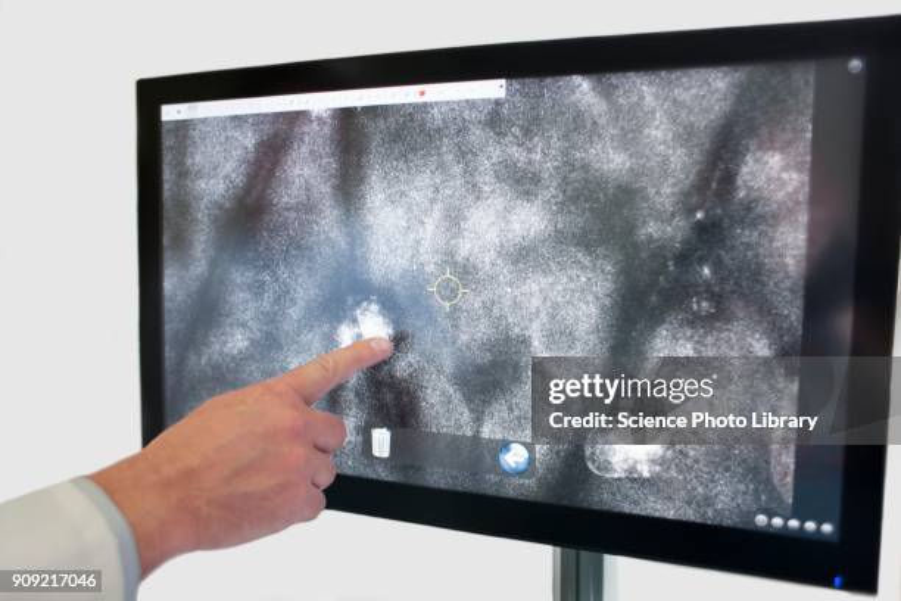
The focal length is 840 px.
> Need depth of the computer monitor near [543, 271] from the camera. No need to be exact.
The computer monitor near [543, 271] sits about 56 centimeters away.
